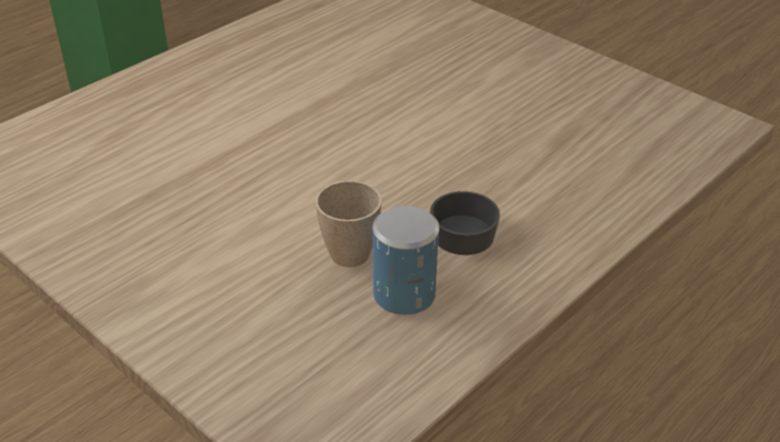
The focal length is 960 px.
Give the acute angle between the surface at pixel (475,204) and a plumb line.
7 degrees
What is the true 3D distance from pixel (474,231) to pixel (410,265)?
19.1 centimeters
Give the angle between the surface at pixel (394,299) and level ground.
90 degrees
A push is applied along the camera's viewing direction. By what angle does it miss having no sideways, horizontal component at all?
51 degrees
